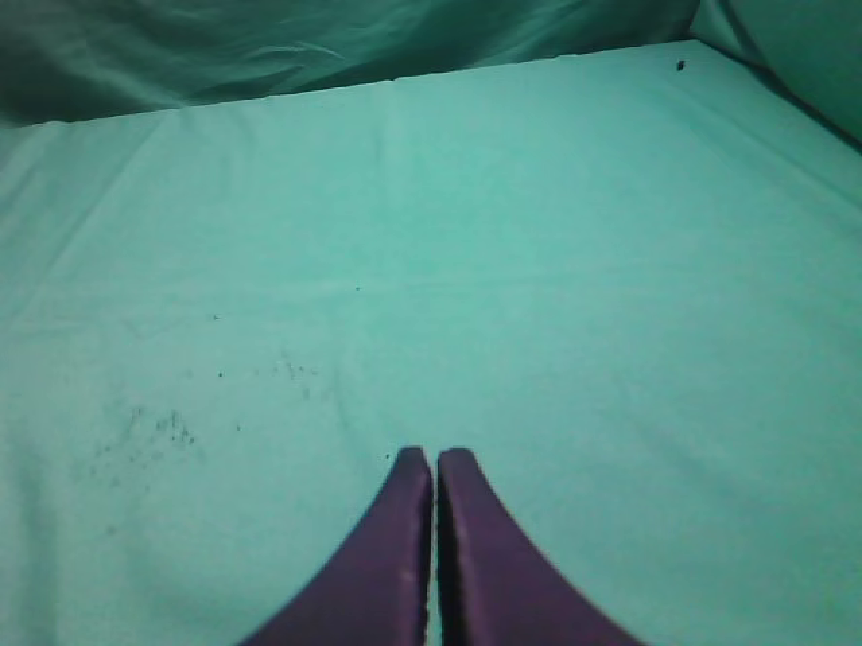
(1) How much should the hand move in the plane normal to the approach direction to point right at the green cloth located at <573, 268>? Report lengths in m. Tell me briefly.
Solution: Move 0.089 m right and 0.070 m down.
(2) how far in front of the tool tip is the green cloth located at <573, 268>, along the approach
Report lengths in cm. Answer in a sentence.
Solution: Projected onto the approach axis, the distance from the fingertips to the green cloth located at <573, 268> comes to 25.5 cm.
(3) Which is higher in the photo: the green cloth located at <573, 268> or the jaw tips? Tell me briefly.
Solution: The green cloth located at <573, 268> is higher in the photo.
